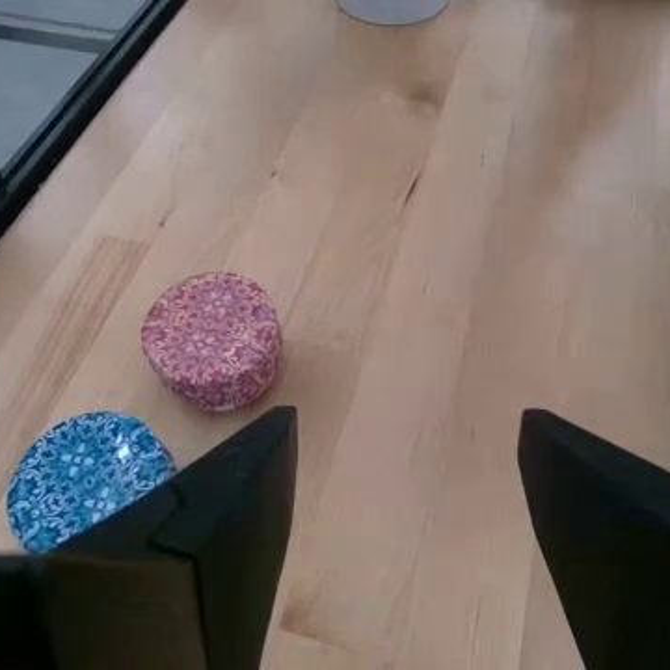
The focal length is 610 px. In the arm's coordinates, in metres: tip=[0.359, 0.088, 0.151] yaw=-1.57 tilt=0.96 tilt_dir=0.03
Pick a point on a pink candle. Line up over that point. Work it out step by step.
Pink candle: at (213, 343)
Where the gripper would land: (399, 603)
Offset right in the picture ≈ -0.080 m
Offset up in the picture ≈ 0.101 m
Picture right, in the arm's axes = (cos(yaw), sin(yaw)) = (cos(-1.57), sin(-1.57)) = (0.001, -1.000)
Picture up, in the arm's axes = (-sin(yaw), cos(yaw)) = (1.000, 0.001)
Move = offset right × picture right + offset up × picture up = -0.080 × (0.001, -1.000) + 0.101 × (1.000, 0.001) = (0.101, 0.080) m
New position = tip + move = (0.359, 0.088) + (0.101, 0.080) = (0.460, 0.168) m
Length of the move = √(0.101² + 0.080²) = 0.129 m
Lined up before the move (within 0.02 m)? 0.129 ≥ 0.02, so no
